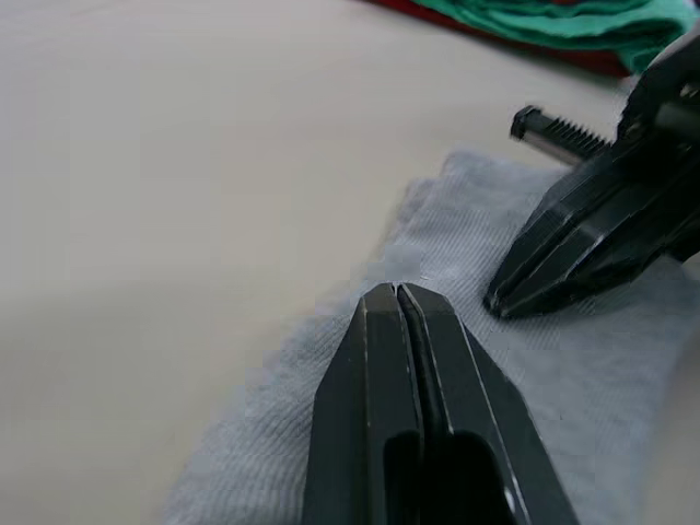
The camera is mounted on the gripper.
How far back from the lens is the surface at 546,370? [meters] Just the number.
0.102

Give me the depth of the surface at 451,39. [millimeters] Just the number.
299

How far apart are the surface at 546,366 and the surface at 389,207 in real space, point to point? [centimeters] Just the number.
7.0

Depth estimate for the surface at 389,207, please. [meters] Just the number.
0.145

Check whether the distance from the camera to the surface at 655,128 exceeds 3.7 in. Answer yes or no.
yes

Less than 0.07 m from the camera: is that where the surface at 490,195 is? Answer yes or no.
no

